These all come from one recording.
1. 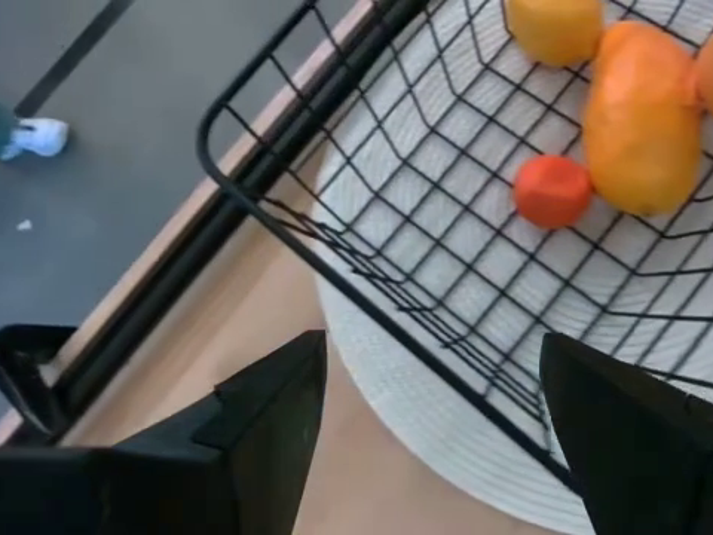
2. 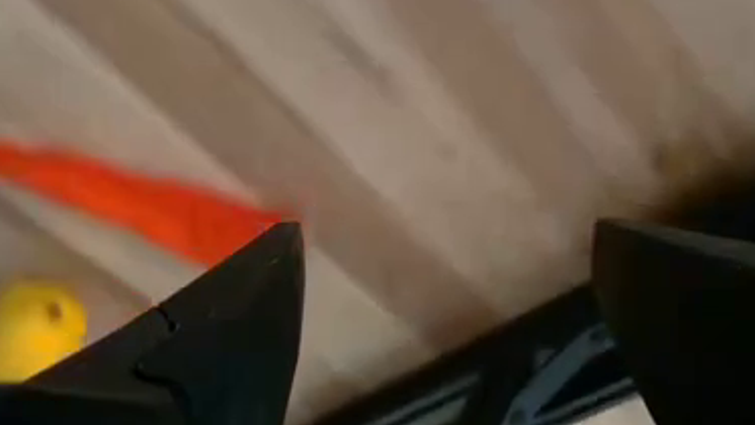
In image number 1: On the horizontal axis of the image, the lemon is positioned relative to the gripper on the right.
